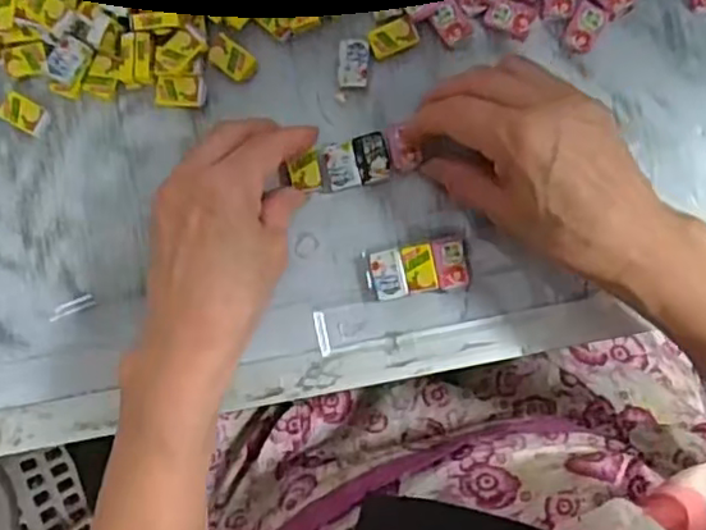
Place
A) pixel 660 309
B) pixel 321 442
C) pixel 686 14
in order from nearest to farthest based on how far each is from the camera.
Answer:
pixel 660 309 → pixel 686 14 → pixel 321 442

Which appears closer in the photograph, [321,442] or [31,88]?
[31,88]

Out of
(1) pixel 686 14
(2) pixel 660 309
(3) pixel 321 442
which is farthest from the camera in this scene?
(3) pixel 321 442

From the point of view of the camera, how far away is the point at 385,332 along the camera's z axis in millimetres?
417

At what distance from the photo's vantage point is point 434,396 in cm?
47.8

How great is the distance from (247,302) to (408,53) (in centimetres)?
17.2

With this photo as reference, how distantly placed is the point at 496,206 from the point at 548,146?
0.164 feet

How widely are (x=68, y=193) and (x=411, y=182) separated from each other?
19.7cm

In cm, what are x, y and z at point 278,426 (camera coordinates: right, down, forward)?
(-5.0, 10.9, 50.4)

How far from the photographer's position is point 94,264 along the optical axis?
43.1 centimetres

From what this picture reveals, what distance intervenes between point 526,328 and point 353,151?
0.443ft

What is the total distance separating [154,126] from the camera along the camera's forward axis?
429 millimetres

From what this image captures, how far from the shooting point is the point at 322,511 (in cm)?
38.5

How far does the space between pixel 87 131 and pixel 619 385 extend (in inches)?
13.95

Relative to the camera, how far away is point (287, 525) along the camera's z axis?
39.6 centimetres

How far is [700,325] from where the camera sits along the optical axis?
327mm

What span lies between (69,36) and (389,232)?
0.684ft

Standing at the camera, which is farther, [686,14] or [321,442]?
[321,442]

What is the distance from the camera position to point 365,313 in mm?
420

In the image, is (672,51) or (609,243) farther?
(672,51)

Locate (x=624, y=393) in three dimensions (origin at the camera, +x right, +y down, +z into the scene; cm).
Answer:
(16.8, 7.9, 46.2)

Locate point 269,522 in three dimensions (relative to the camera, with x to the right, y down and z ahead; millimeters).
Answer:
(-46, 141, 410)

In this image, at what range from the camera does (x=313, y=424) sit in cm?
50.6
